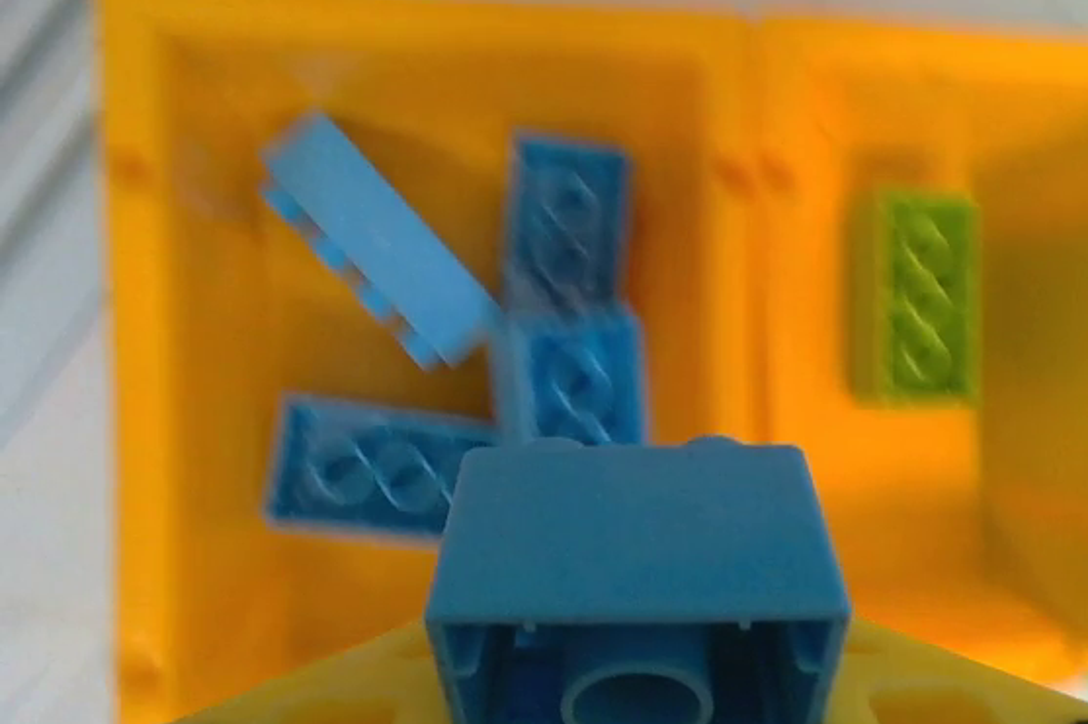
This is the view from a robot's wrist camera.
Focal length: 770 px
Using the orange-yellow bin near column 1036, row 529 as the origin, is the green square brick near column 913, row 237 up or down along the image's vertical axis?
Up.
Check this for me: is the green square brick near column 913, row 237 wider than 60 mm?
Nope.
If the green square brick near column 913, row 237 stays put, which way does the blue brick near column 639, row 611 go to reach it, right or left?
Right.
Which is it for the orange-yellow bin near column 1036, row 529 to reach the blue brick near column 639, row 611: farther from the camera, or closer to it?
Closer.
Given the orange-yellow bin near column 1036, row 529, is the blue brick near column 639, row 611 left or right of it in the image?
Left.
If the gripper picked up the green square brick near column 913, row 237, would it bring it closer to the camera or farther from the camera to place it at the blue brick near column 639, row 611?
Closer.
